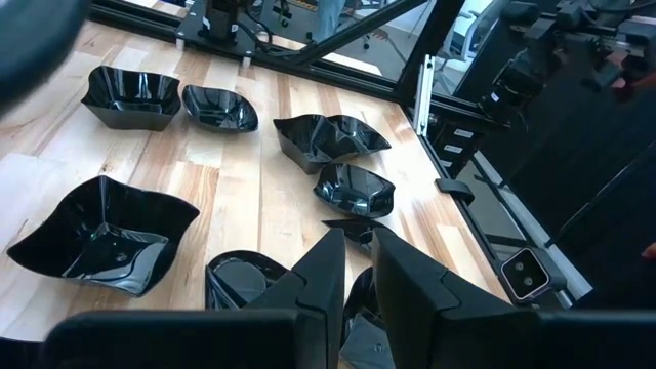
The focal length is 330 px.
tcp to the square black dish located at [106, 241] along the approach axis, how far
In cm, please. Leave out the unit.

13.0

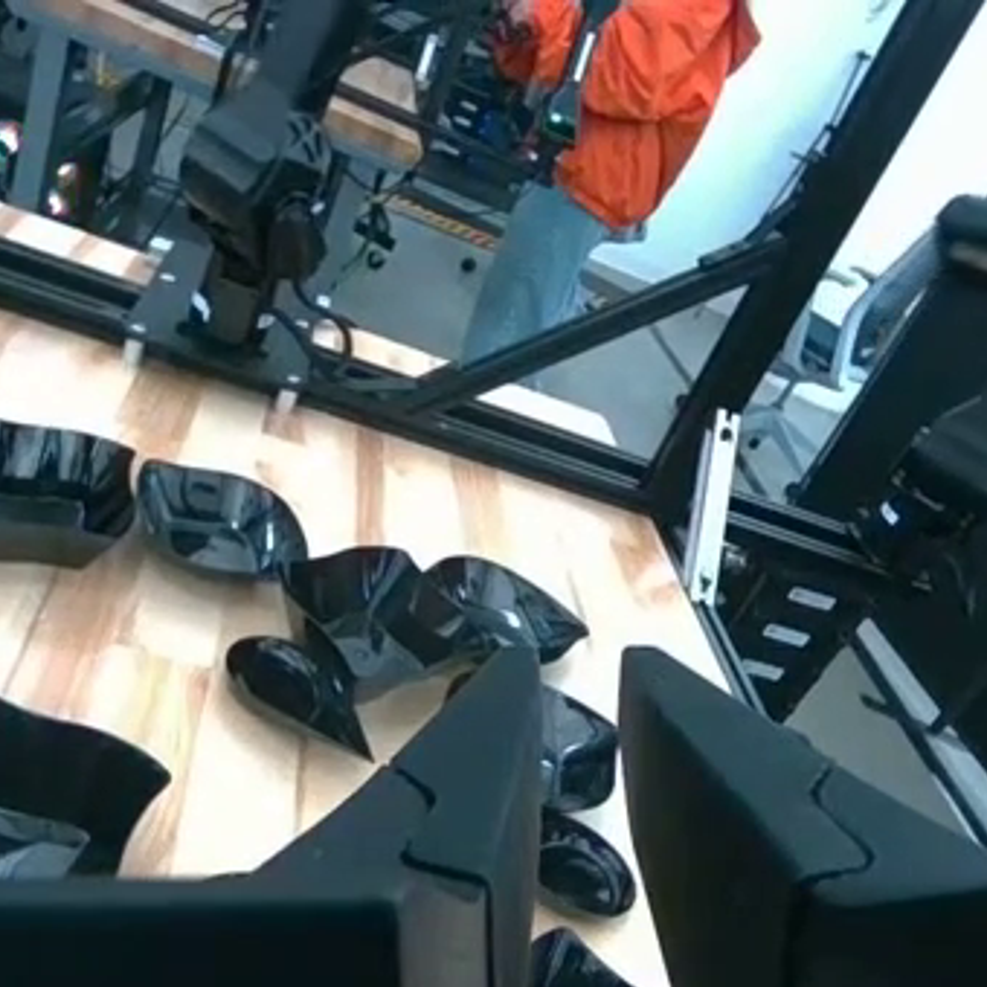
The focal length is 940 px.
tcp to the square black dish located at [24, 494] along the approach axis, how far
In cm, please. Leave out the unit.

35.7

